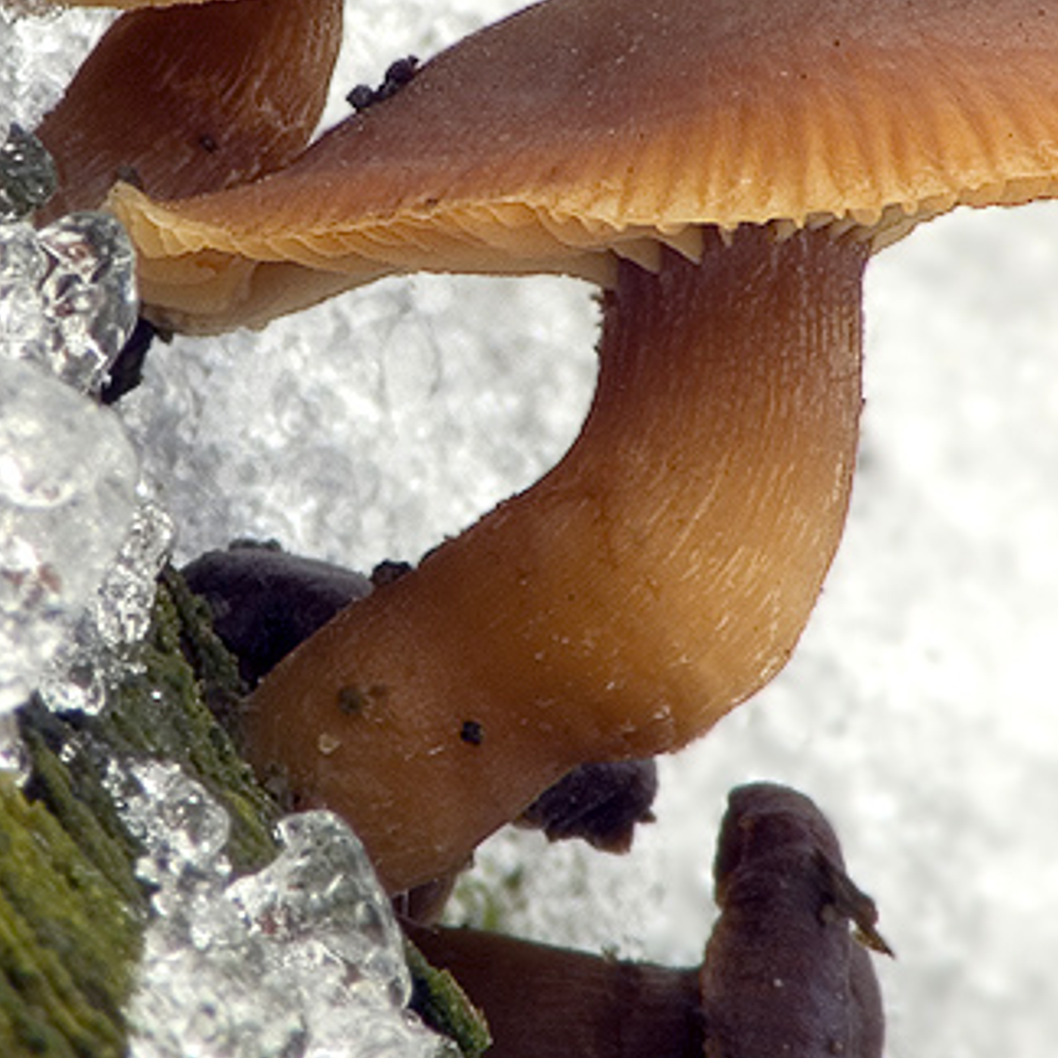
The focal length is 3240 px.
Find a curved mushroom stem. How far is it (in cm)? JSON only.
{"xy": [599, 569], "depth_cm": 11.5}
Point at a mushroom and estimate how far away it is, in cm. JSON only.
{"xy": [700, 315], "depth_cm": 11.6}
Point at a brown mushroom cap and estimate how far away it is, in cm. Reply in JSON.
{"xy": [762, 119], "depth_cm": 10.1}
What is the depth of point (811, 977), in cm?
11.4
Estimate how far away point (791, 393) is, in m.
0.116
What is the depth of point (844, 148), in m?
0.100
